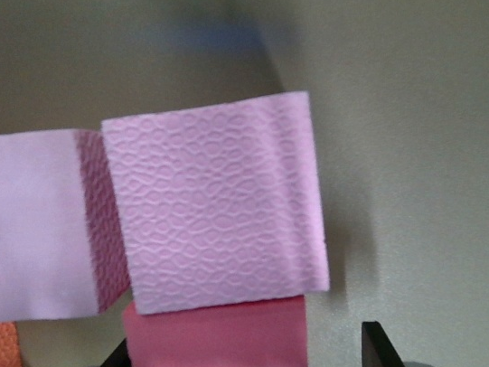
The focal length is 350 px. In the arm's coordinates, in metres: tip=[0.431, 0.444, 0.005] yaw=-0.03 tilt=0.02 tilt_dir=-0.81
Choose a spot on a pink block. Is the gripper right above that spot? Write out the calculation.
Pink block: at (217, 182)
Going straight down, the gripper lands at: (259, 326)
Offset right in the picture ≈ -0.009 m
Offset up in the picture ≈ 0.072 m
Picture right, in the arm's axes = (cos(yaw), sin(yaw)) = (cos(-0.03), sin(-0.03)) = (1.000, -0.030)
Picture up, in the arm's axes = (-sin(yaw), cos(yaw)) = (0.030, 1.000)
Move = offset right · picture right + offset up · picture up = -0.009 · (1.000, -0.030) + 0.072 · (0.030, 1.000) = (-0.007, 0.072) m
Goal = tip + move = (0.431, 0.444) + (-0.007, 0.072) = (0.424, 0.516) m
Distance to move = √((-0.007)² + 0.072²) = 0.072 m
Lined up (within 0.02 m)? 0.072 ≥ 0.02, so no
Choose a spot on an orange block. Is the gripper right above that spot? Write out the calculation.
Orange block: at (5, 355)
Going straight down, the gripper lands at: (259, 326)
Offset right in the picture ≈ -0.123 m
Offset up in the picture ≈ -0.015 m
Picture right, in the arm's axes = (cos(yaw), sin(yaw)) = (cos(-0.03), sin(-0.03)) = (1.000, -0.030)
Picture up, in the arm's axes = (-sin(yaw), cos(yaw)) = (0.030, 1.000)
Move = offset right · picture right + offset up · picture up = -0.123 · (1.000, -0.030) + (-0.015) · (0.030, 1.000) = (-0.123, -0.011) m
Goal = tip + move = (0.431, 0.444) + (-0.123, -0.011) = (0.308, 0.433) m
Distance to move = √((-0.123)² + (-0.011)²) = 0.123 m
Lined up (within 0.02 m)? 0.123 ≥ 0.02, so no
